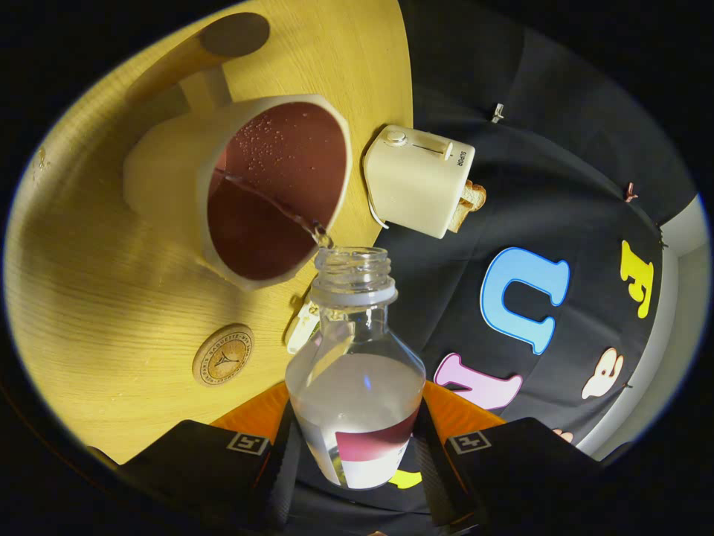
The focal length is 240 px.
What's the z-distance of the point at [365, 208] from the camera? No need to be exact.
18 in
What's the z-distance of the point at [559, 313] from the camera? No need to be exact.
21 in
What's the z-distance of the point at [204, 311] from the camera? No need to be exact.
7 in
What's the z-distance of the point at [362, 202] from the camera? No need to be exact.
17 in
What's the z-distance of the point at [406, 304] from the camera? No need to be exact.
25 in
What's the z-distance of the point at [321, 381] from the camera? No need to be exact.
3 in
